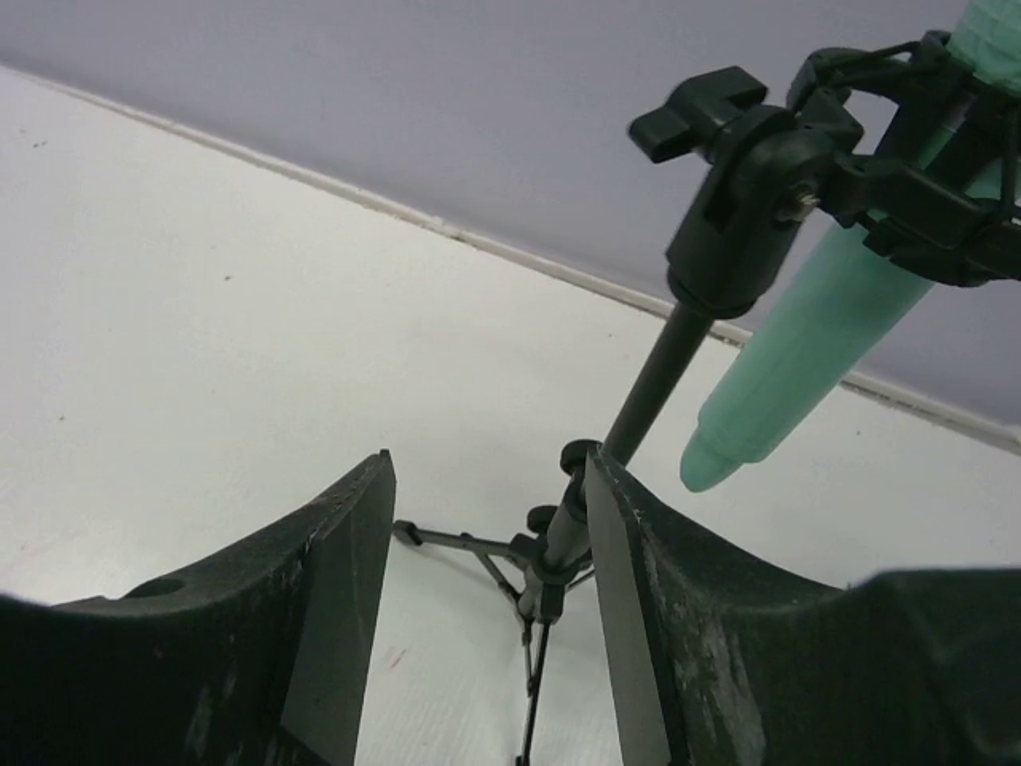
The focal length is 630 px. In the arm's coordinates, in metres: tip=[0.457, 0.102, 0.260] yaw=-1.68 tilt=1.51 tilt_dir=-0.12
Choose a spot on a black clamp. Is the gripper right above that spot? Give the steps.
Black clamp: pixel (766, 192)
Going straight down, the gripper lands at: (452, 682)
Gap right in the image ≈ 0.050 m
Gap up in the image ≈ 0.033 m
Image right, in the arm's axes = (cos(yaw), sin(yaw)) = (cos(-1.68), sin(-1.68)) = (-0.109, -0.994)
Image up, in the arm's axes = (-sin(yaw), cos(yaw)) = (0.994, -0.109)
Move = gap right * image right + gap up * image up = 0.050 * (-0.109, -0.994) + 0.033 * (0.994, -0.109) = (0.027, -0.053) m
Goal = tip + move = (0.457, 0.102) + (0.027, -0.053) = (0.484, 0.049) m
Distance to move = sqrt(0.027^2 + (-0.053)^2) = 0.059 m
Lined up (within 0.02 m)? 0.059 >= 0.02, so no
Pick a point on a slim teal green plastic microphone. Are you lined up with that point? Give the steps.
Slim teal green plastic microphone: pixel (806, 343)
Going straight down, the gripper lands at: (452, 682)
Gap right in the image ≈ 0.101 m
Gap up in the image ≈ 0.054 m
Image right, in the arm's axes = (cos(yaw), sin(yaw)) = (cos(-1.68), sin(-1.68)) = (-0.109, -0.994)
Image up, in the arm's axes = (-sin(yaw), cos(yaw)) = (0.994, -0.109)
Move = gap right * image right + gap up * image up = 0.101 * (-0.109, -0.994) + 0.054 * (0.994, -0.109) = (0.043, -0.106) m
Goal = tip + move = (0.457, 0.102) + (0.043, -0.106) = (0.500, -0.004) m
Distance to move = sqrt(0.043^2 + (-0.106)^2) = 0.114 m
Lined up (within 0.02 m)? 0.114 >= 0.02, so no
